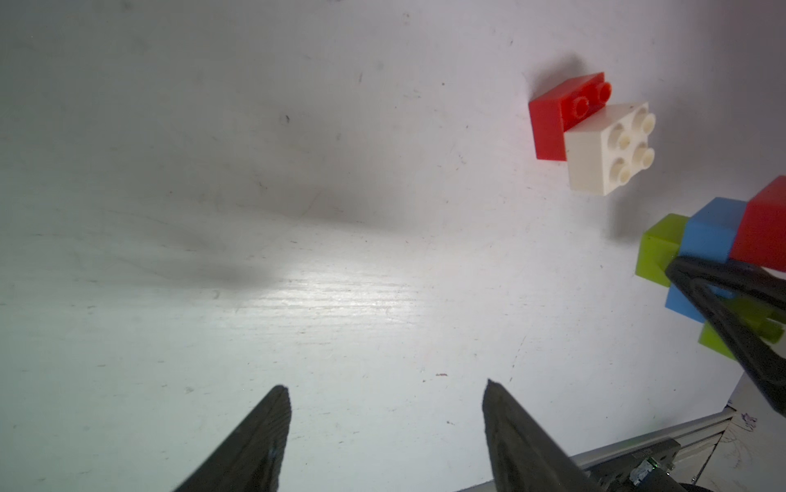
fingertips to the white lego brick seen at (610, 152) along approach axis: 2.9 inches
Wrist image vertical direction from the gripper's centerline for the white lego brick seen at (610, 152): up
the lime-green brick seen at (659, 248) side relative to gripper (left/right): right
the white lego brick seen at (610, 152) left/right of gripper: right
